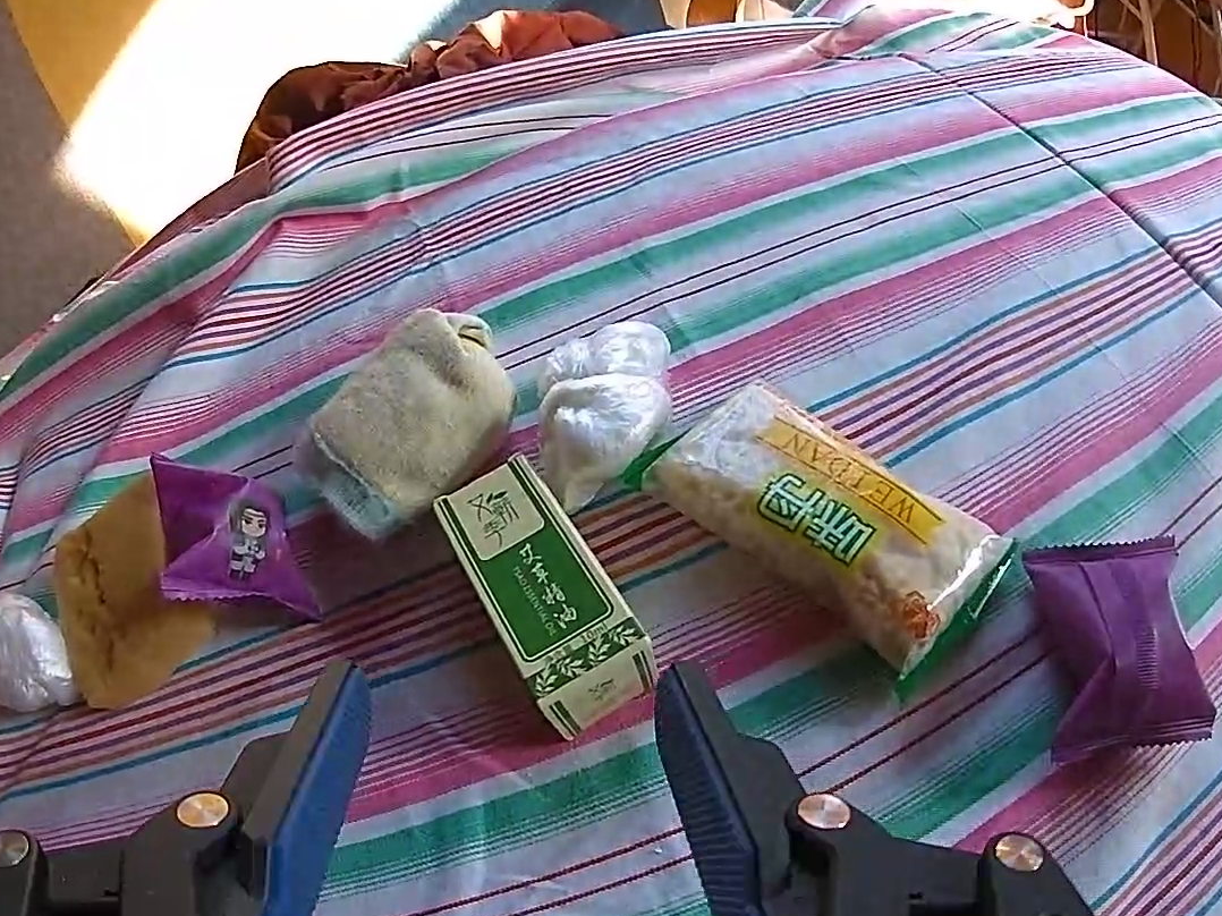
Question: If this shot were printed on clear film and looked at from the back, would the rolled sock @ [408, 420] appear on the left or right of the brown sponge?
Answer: Left

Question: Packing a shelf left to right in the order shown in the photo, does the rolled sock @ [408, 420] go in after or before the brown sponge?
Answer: After

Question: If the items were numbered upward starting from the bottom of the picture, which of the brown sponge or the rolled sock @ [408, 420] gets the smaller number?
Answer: The brown sponge

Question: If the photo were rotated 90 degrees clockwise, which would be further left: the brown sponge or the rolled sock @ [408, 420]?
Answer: The brown sponge

